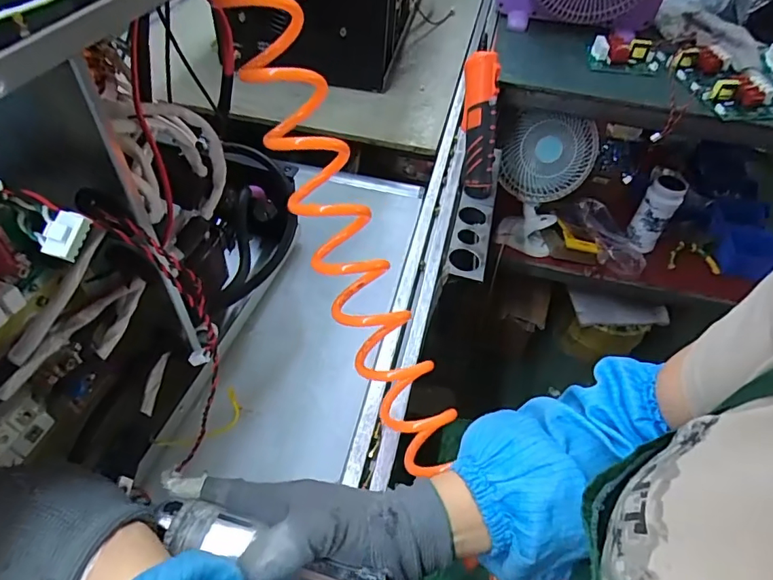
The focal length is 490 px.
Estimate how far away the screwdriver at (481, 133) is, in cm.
70.1
